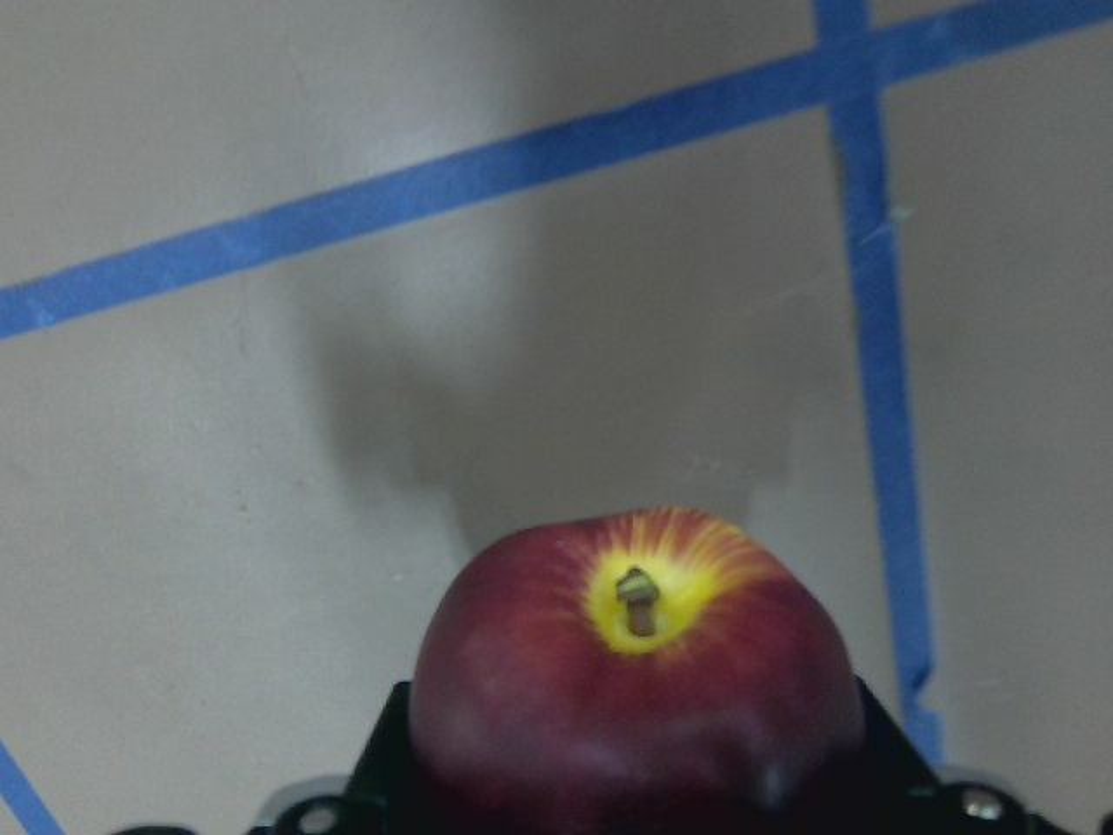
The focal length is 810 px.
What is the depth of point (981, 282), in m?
0.17
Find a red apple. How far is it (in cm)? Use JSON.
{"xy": [623, 670], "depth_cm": 12.0}
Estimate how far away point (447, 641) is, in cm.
13.3
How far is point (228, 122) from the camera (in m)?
0.15
